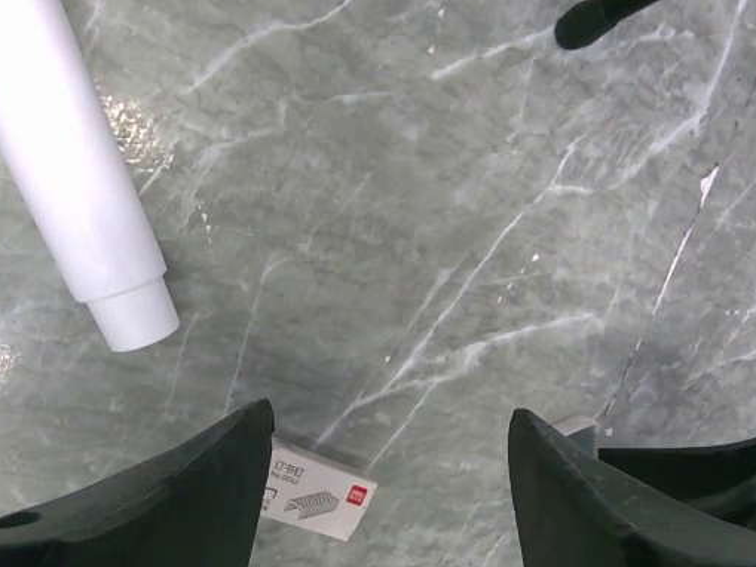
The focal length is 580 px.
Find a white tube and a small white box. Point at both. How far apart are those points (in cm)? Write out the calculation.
White tube: at (6, 36), depth ~ 15.9 cm
Small white box: at (314, 493), depth ~ 25.2 cm
Offset across the image ~ 16.4 cm
Depth offset = 25.2 - 15.9 = 9.3 cm
Distance = sqrt(offset across the image**2 + depth offset**2) = sqrt(16.4**2 + 9.3**2) = 18.9 cm
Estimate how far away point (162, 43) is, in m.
0.202
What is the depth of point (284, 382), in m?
0.252
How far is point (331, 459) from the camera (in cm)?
27.2
